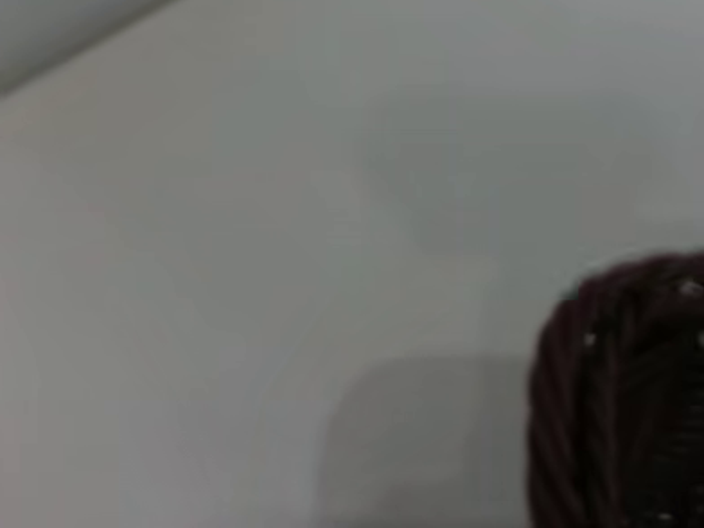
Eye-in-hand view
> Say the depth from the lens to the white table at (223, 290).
~34.0 centimetres
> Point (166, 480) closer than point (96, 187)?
yep
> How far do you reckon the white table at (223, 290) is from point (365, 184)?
~6.0 centimetres
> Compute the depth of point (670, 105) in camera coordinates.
~37.8 centimetres
